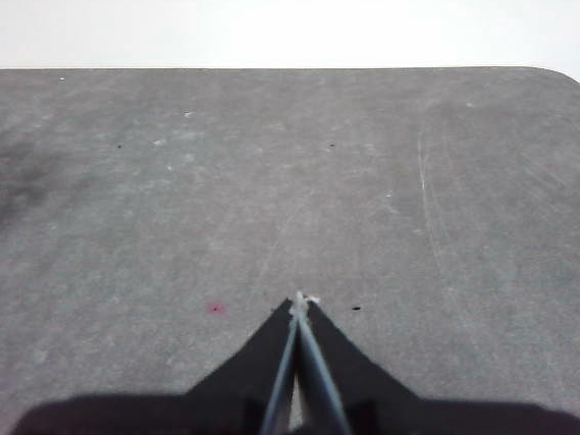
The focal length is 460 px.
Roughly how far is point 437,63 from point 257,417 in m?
0.733

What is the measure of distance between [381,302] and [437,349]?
4.7 centimetres

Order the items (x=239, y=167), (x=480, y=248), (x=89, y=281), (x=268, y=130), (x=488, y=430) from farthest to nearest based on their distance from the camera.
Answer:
(x=268, y=130), (x=239, y=167), (x=480, y=248), (x=89, y=281), (x=488, y=430)

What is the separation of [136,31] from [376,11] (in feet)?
1.153

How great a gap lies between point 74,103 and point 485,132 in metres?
0.503

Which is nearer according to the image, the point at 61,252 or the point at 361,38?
the point at 61,252

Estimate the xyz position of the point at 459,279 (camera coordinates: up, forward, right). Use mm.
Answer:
(-43, 313, 116)

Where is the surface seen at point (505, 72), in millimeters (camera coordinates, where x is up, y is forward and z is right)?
(223, 704, 331)

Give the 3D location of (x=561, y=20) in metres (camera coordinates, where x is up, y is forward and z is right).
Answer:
(0.289, 0.667, 0.398)

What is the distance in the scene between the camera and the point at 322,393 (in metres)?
0.090

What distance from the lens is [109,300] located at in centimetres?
30.1

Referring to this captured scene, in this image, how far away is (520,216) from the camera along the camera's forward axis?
0.375 m

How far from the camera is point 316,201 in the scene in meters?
0.399

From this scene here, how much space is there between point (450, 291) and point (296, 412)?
13.4cm

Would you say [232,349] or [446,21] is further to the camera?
[446,21]

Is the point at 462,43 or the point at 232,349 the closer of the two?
the point at 232,349

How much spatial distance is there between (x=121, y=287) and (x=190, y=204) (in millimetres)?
106

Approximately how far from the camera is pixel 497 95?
0.621 meters

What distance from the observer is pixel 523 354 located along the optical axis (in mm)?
261

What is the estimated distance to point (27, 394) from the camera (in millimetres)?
244

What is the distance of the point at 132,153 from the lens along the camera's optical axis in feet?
1.565

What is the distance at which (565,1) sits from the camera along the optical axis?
0.651 metres

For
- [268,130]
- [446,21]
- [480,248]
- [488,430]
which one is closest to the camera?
[488,430]
